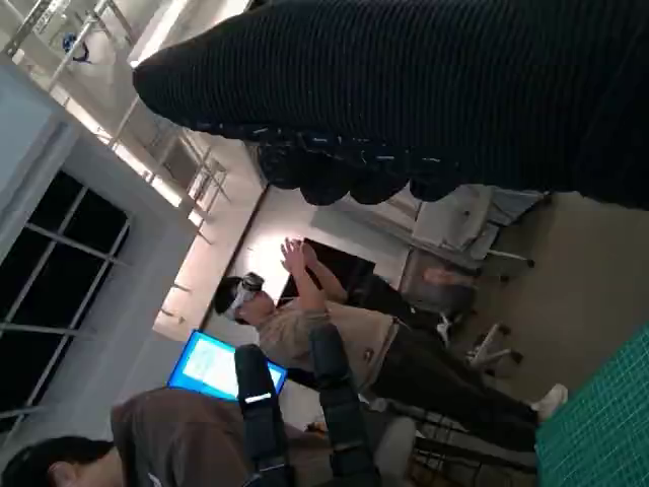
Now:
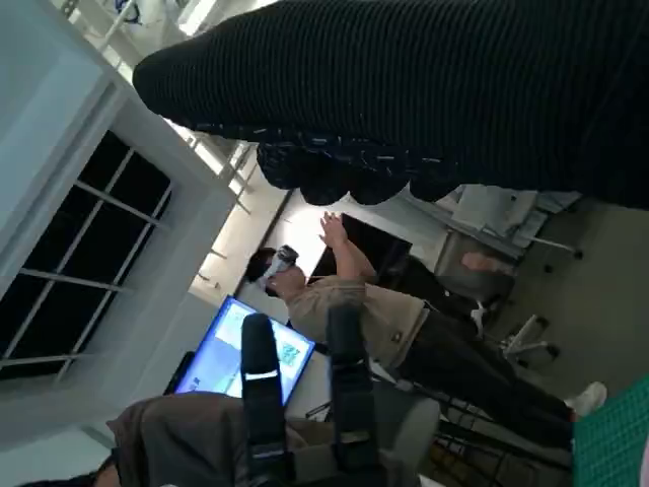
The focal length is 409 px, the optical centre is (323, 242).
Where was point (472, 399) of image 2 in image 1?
[446, 411]
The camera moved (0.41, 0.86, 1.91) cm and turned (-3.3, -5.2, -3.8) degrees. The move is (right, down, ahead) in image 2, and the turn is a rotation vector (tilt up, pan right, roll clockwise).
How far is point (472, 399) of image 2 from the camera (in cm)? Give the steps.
Match in image 1: (446, 411)
Lens distortion: small
With the camera's turn undone = (446, 411) rotated by (3.3, 5.2, 3.8) degrees = (473, 398)
Disparity in x = 473 - 472 = 1 px, too small to triangulate
Depth by eye ≈ 135.1 cm
